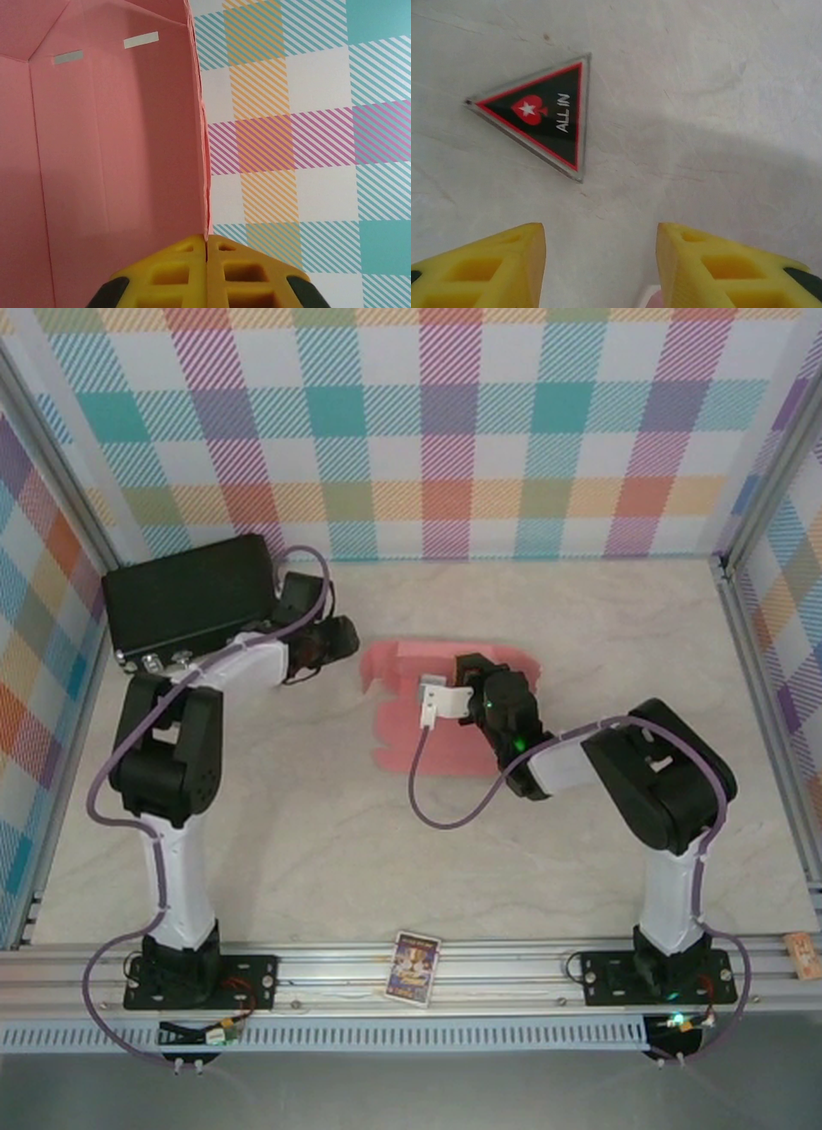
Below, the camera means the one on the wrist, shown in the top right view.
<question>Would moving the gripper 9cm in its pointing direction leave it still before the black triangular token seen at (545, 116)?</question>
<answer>no</answer>
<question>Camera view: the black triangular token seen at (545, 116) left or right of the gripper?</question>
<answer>left</answer>
